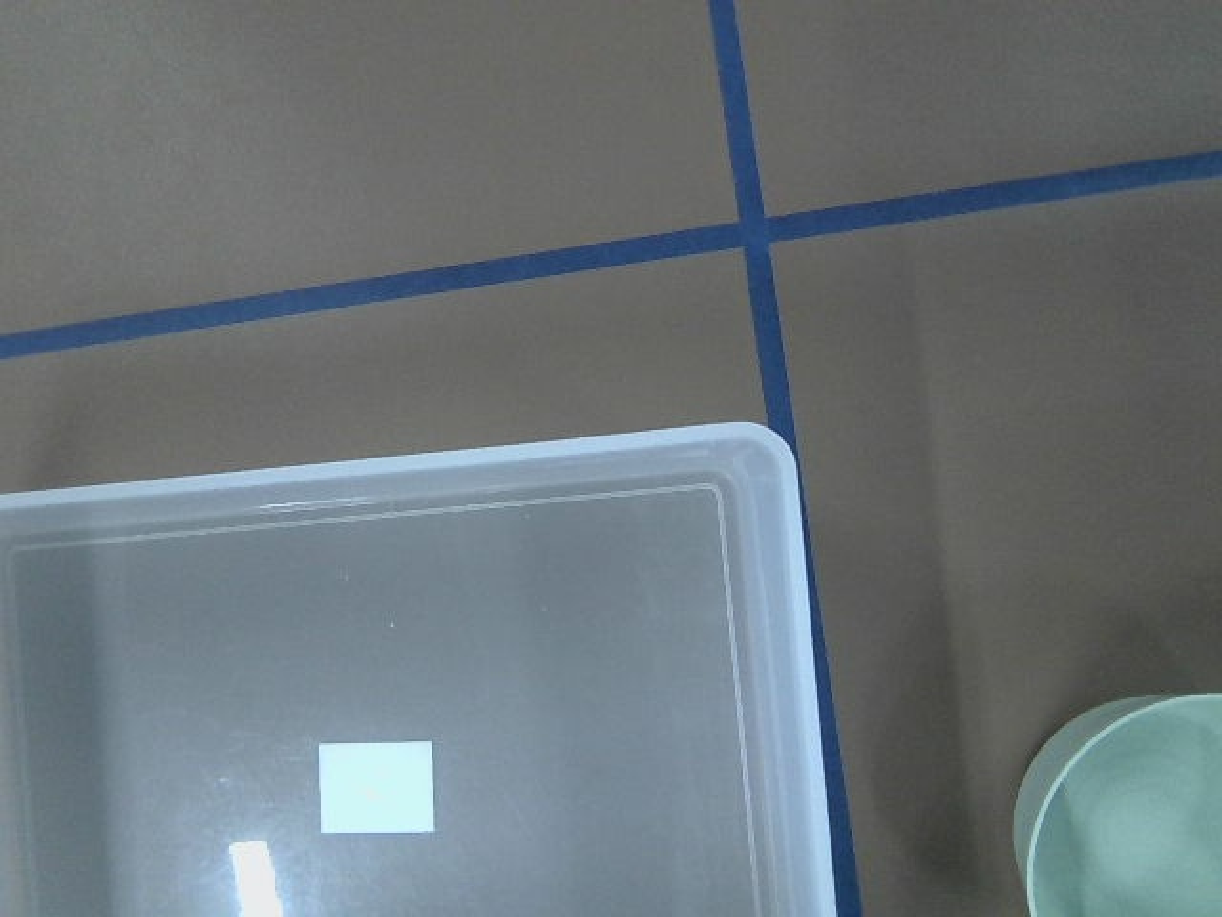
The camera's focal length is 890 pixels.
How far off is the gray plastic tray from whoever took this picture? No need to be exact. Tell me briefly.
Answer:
Maybe 14 inches.
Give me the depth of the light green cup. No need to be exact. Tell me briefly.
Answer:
Estimated at 13 inches.
